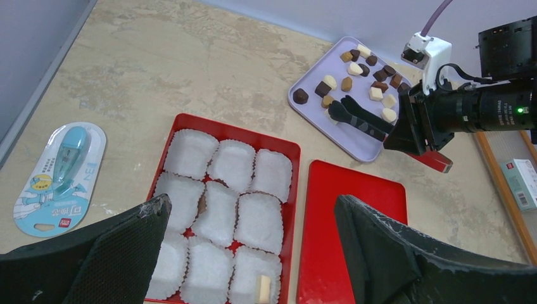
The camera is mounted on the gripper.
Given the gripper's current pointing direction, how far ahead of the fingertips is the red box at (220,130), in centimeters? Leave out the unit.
24.1

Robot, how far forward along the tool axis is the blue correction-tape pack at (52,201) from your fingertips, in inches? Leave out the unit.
4.4

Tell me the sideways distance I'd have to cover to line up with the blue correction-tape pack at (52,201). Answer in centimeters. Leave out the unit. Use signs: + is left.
28.0

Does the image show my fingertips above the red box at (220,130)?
no

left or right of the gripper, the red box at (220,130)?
left

